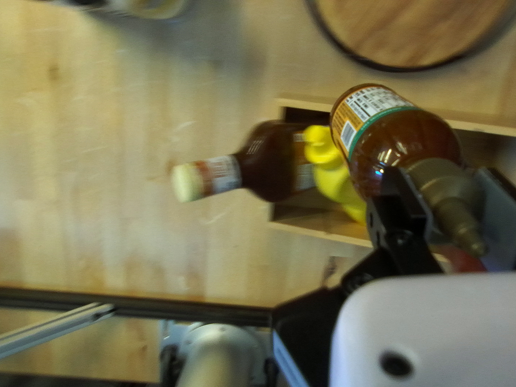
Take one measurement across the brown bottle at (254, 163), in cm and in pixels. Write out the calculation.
Actual size ~ 13.3 cm
Edges: (171, 175), (304, 156)
Size in pixels = sqrt((304 - 171)**2 + (175 - 156)**2) = 134 px
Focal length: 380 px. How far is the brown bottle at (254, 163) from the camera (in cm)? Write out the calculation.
Depth = focal length * actual size / size in pixels = 380 * 13.3 / 134 = 37.7 cm
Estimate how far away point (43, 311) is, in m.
0.53
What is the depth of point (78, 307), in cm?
52.0
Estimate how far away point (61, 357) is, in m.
0.57
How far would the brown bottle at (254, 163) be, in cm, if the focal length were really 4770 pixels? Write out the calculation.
Depth = focal length * actual size / size in pixels = 4770 * 13.3 / 134 = 473.4 cm
